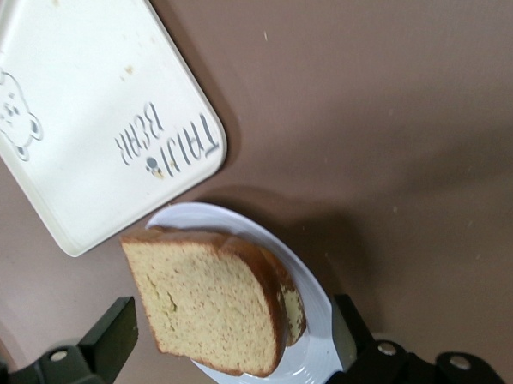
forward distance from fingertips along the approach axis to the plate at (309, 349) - 9.7 cm
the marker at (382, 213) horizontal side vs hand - not in frame
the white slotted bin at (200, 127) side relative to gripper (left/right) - not in frame
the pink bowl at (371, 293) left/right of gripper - no pink bowl visible
